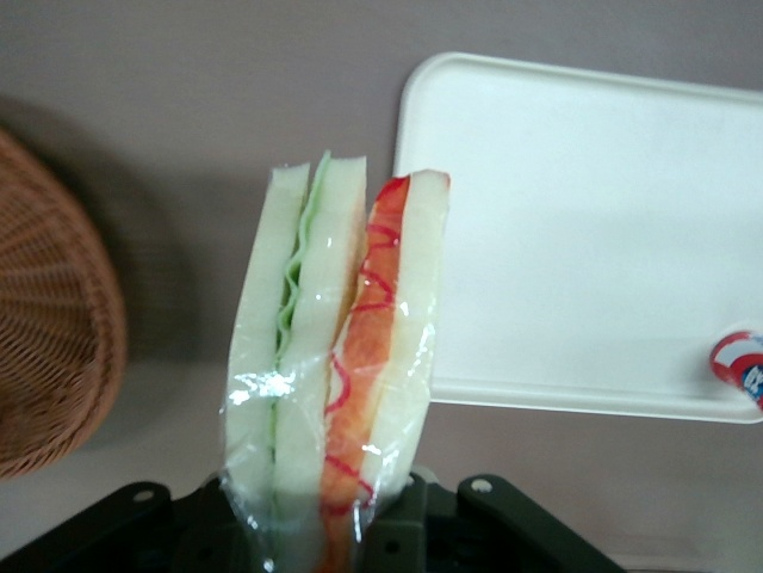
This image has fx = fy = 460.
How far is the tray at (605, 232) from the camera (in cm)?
37.3
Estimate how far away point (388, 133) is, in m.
0.327
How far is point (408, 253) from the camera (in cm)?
13.3
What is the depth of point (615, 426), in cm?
42.6
